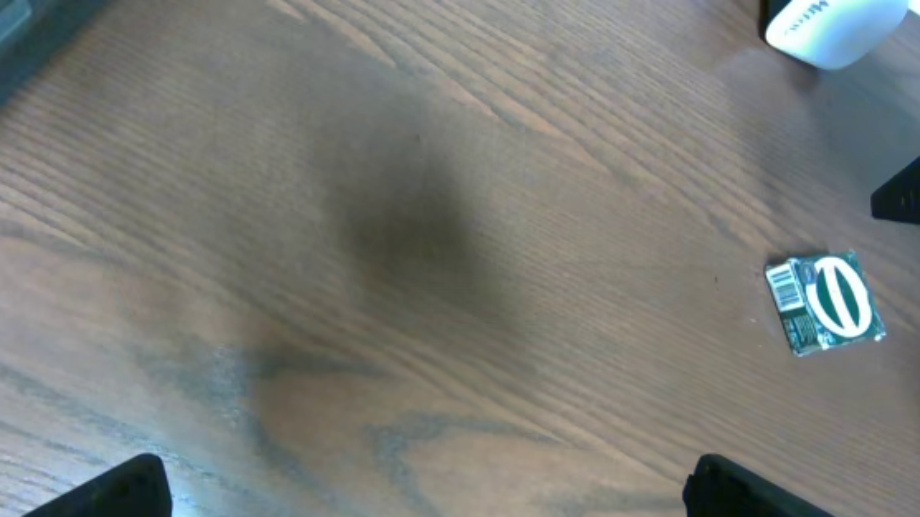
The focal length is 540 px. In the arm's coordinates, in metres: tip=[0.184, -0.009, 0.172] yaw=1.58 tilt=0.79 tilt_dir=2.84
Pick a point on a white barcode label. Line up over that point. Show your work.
White barcode label: at (780, 278)
Spot straight below the gripper: (311, 465)
Gap right in the picture ~ 0.317 m
Gap up in the picture ~ 0.128 m
Picture right, in the arm's axes = (cos(yaw), sin(yaw)) = (cos(1.58), sin(1.58)) = (-0.009, 1.000)
Picture up, in the arm's axes = (-sin(yaw), cos(yaw)) = (-1.000, -0.009)
Move = gap right * picture right + gap up * picture up = 0.317 * (-0.009, 1.000) + 0.128 * (-1.000, -0.009) = (-0.131, 0.316) m
Goal = tip + move = (0.184, -0.009) + (-0.131, 0.316) = (0.053, 0.307) m
Length of the move = sqrt((-0.131)**2 + 0.316**2) = 0.342 m
Lined up before the move (within 0.02 m)? 0.342 >= 0.02, so no
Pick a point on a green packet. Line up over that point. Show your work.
Green packet: at (825, 299)
Spot straight below the gripper: (311, 465)
Gap right in the picture ~ 0.344 m
Gap up in the picture ~ 0.112 m
Picture right, in the arm's axes = (cos(yaw), sin(yaw)) = (cos(1.58), sin(1.58)) = (-0.009, 1.000)
Picture up, in the arm's axes = (-sin(yaw), cos(yaw)) = (-1.000, -0.009)
Move = gap right * picture right + gap up * picture up = 0.344 * (-0.009, 1.000) + 0.112 * (-1.000, -0.009) = (-0.115, 0.343) m
Goal = tip + move = (0.184, -0.009) + (-0.115, 0.343) = (0.069, 0.334) m
Length of the move = sqrt((-0.115)**2 + 0.343**2) = 0.362 m
Lined up before the move (within 0.02 m)? 0.362 >= 0.02, so no
